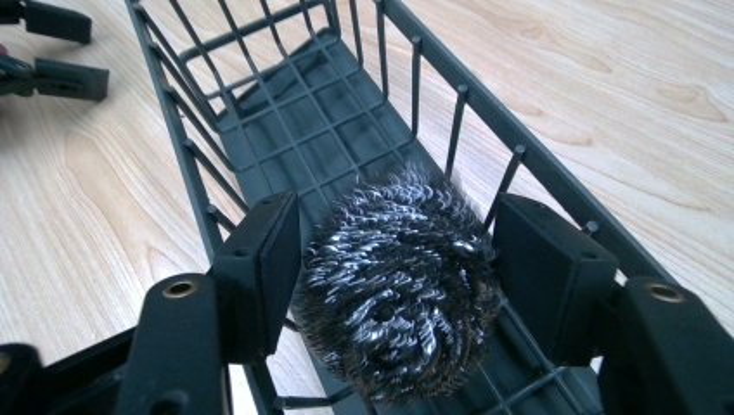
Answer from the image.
<question>closer one? the round steel-wool scrubber located at [399, 303] / the spot at pixel [575, 130]
Answer in a sentence.</question>
<answer>Pretty sure it's the round steel-wool scrubber located at [399, 303].</answer>
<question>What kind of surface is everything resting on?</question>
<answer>It is a pale surface with a wood-grain pattern.</answer>
<question>Depth estimate for the spot at pixel [459, 351], please. Answer in a sentence.</question>
<answer>The spot at pixel [459, 351] sits about 9.6 centimetres away.</answer>
<question>From the camera's point of view, which is nearer: the spot at pixel [445, 350] or the spot at pixel [618, 83]? Tell me briefly.</question>
<answer>Should be the spot at pixel [445, 350].</answer>
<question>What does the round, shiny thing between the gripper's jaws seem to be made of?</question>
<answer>It seems to be made of fine, curly metal strands.</answer>
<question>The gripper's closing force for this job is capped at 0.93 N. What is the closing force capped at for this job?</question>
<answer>The closing force is capped at 0.93 N.</answer>
<question>The spot at pixel [44, 66] or the spot at pixel [426, 344], farther from camera? Answer in a sentence.</question>
<answer>My answer is the spot at pixel [44, 66].</answer>
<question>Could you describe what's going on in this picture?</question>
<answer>A dark gripper has its two jaws on either side of a round, wiry scrubber. Below it is a long, dark basket with open grid sides, and part of another dark object shows at the upper left.</answer>
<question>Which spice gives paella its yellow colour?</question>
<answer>Saffron</answer>
